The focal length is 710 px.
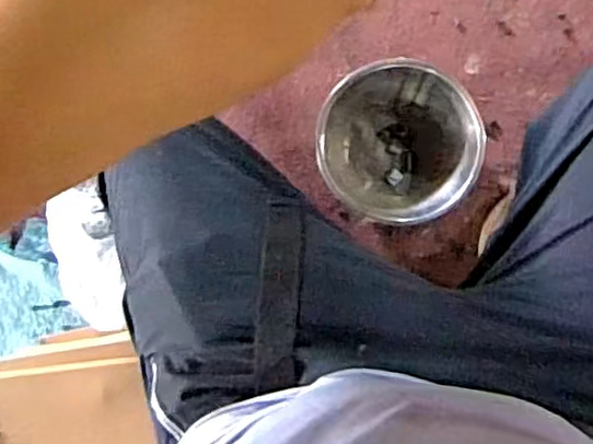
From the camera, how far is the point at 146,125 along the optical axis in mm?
197

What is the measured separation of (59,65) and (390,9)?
41.15 inches

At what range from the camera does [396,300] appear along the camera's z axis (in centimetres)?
59.1

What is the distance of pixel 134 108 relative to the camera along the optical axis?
0.19 metres

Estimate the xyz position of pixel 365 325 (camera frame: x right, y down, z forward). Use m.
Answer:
(0.056, 0.084, 0.580)

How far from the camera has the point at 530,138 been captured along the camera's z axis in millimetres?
733

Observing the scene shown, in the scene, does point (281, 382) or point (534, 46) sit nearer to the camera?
point (281, 382)

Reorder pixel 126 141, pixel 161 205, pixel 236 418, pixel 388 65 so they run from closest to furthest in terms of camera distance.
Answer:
pixel 126 141
pixel 236 418
pixel 161 205
pixel 388 65

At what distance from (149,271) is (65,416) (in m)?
0.37

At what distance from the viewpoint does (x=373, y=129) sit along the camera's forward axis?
1.13 meters

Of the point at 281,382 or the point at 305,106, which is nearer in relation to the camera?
the point at 281,382

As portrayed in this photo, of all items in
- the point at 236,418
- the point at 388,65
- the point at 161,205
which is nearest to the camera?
the point at 236,418

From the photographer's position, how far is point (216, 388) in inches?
22.63

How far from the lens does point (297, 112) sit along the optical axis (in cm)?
115.7

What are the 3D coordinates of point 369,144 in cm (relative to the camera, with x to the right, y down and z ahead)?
(11.6, -12.3, 113.1)

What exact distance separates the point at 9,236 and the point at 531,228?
868 mm

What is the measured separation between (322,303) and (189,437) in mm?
151

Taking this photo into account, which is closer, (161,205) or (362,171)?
(161,205)

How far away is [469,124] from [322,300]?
576mm

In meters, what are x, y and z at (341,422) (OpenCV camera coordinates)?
(0.026, 0.113, 0.404)

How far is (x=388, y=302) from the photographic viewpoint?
590 mm

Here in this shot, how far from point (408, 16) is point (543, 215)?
2.029 feet

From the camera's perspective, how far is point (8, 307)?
117.9cm
